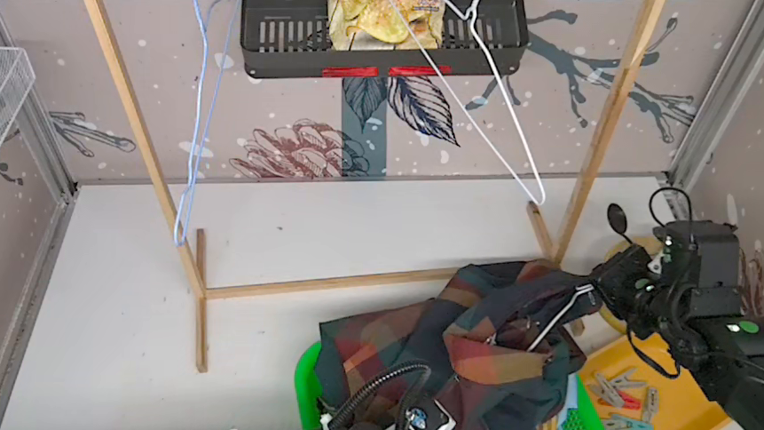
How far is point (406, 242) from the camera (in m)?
1.15
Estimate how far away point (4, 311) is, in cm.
111.2
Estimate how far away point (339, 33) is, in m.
0.90
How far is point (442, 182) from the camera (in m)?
1.27
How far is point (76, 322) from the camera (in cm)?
104.4
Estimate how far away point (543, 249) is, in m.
1.12
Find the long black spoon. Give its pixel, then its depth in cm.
(616, 216), 107.3 cm
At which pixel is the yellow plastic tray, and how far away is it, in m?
(649, 415), 0.924 m
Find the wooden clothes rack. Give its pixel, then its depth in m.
(547, 265), 0.966 m
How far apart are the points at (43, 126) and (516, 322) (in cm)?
89.6
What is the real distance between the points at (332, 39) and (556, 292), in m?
0.46
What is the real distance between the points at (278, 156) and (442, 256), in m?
0.38
